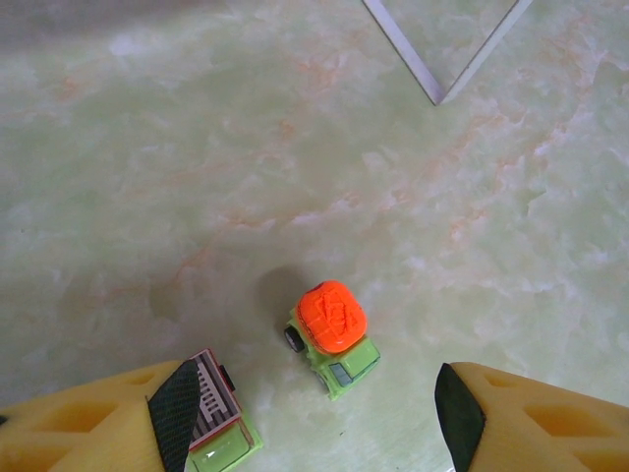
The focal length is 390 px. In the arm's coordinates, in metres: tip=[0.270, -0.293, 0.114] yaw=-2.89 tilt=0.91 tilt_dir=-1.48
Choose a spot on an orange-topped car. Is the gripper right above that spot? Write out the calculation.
Orange-topped car: at (326, 326)
Where the gripper would land: (276, 372)
Gap right in the image ≈ 0.017 m
Gap up in the image ≈ 0.017 m
Image right, in the arm's axes = (cos(yaw), sin(yaw)) = (cos(-2.89), sin(-2.89)) = (-0.969, -0.249)
Image up, in the arm's axes = (-sin(yaw), cos(yaw)) = (0.249, -0.969)
Move = gap right · image right + gap up · image up = 0.017 · (-0.969, -0.249) + 0.017 · (0.249, -0.969) = (-0.012, -0.021) m
Goal = tip + move = (0.270, -0.293) + (-0.012, -0.021) = (0.258, -0.314) m
Distance to move = √((-0.012)² + (-0.021)²) = 0.024 m
Lined up (within 0.02 m)? 0.024 ≥ 0.02, so no
